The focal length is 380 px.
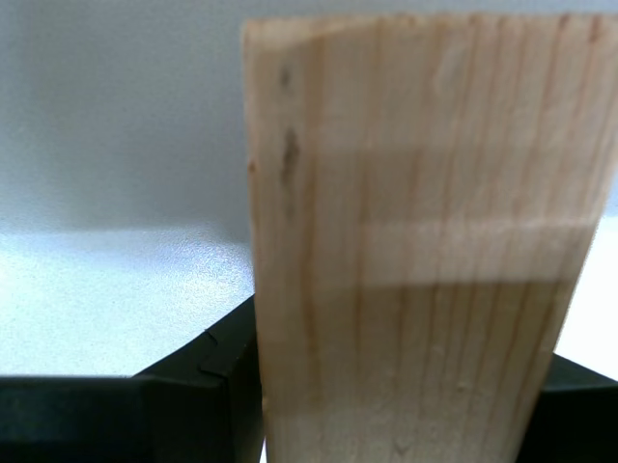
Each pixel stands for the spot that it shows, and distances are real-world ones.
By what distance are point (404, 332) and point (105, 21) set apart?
0.10 metres

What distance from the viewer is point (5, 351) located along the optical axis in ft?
0.45

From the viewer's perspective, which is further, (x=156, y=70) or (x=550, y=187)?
(x=156, y=70)

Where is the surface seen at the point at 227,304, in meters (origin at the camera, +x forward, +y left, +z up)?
(0.132, 0.031, -0.024)

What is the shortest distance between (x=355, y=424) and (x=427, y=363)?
17mm

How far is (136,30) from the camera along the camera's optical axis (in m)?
0.09

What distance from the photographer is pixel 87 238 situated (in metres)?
0.12

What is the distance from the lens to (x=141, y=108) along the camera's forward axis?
10.1 centimetres

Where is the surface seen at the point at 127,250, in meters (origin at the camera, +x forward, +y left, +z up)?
(0.120, 0.061, -0.005)

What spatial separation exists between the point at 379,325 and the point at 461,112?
34 mm

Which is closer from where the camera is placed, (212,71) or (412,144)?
(412,144)

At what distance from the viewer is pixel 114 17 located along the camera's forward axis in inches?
3.59

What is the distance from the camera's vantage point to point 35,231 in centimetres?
11.5

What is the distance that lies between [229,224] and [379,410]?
7.4 centimetres

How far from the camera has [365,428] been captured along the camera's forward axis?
66 mm

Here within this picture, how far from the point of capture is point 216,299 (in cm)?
13.1

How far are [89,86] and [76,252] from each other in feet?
0.17

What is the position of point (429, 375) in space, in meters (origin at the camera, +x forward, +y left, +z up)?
(0.064, -0.019, -0.024)

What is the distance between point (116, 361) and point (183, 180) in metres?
0.08

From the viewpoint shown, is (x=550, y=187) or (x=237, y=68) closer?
(x=550, y=187)

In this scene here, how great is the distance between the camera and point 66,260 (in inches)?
4.75
